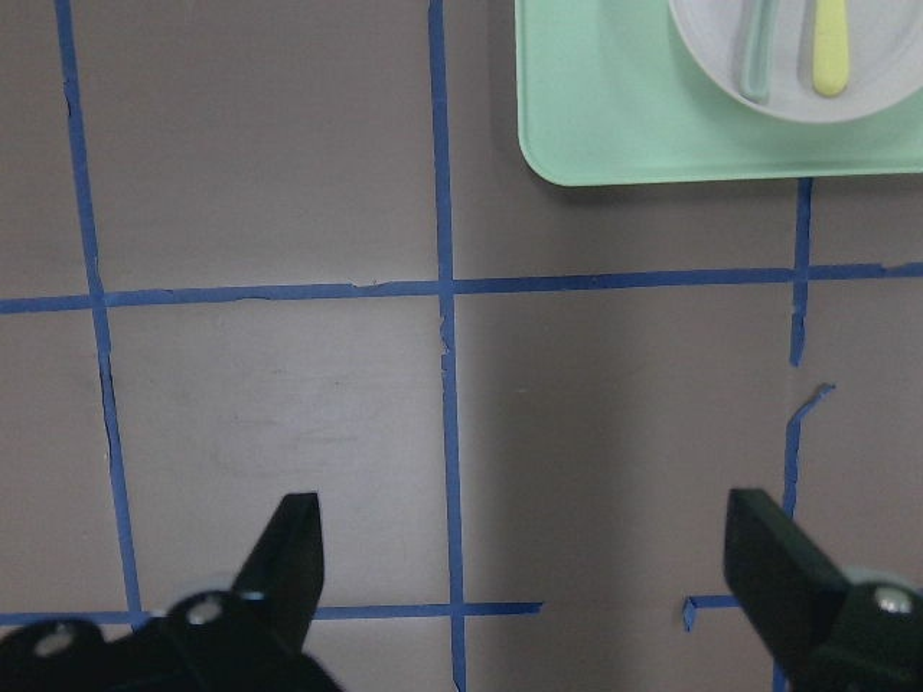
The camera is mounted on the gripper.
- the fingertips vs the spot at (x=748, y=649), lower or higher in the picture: Higher.
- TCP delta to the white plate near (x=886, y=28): 25 centimeters to the right, 18 centimeters up and 32 centimeters forward.
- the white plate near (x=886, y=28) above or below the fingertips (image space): Above.
